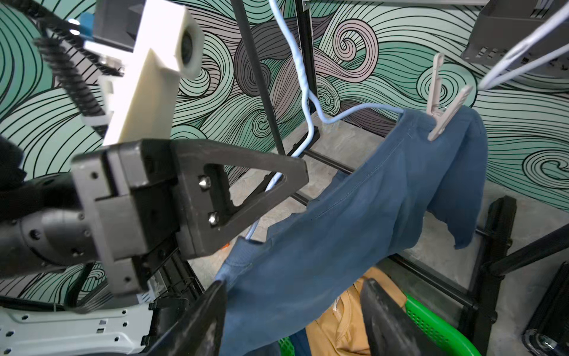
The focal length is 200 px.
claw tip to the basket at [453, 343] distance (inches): 15.5
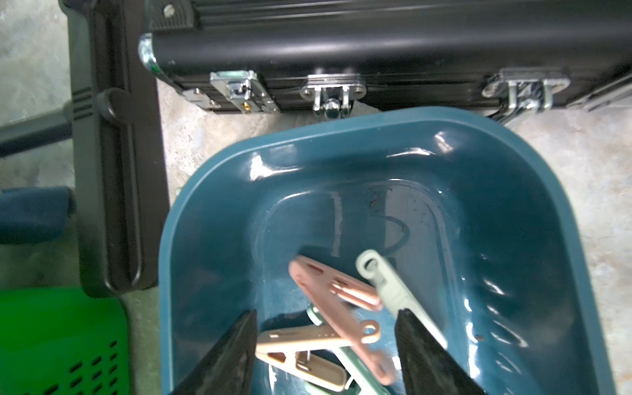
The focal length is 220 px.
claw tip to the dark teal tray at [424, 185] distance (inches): 3.9
